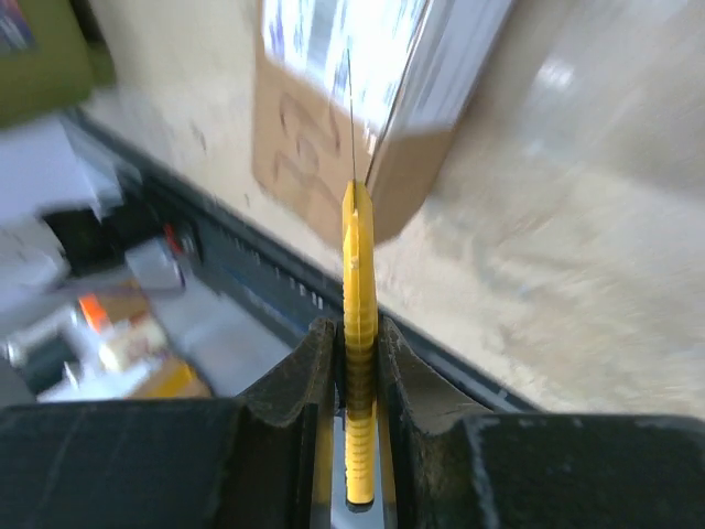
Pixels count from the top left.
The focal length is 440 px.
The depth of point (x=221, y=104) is 35.2 cm.
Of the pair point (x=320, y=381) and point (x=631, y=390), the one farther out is point (x=631, y=390).
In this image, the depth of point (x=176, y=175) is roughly 49.1 cm.
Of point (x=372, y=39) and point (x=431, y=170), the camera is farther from point (x=431, y=170).
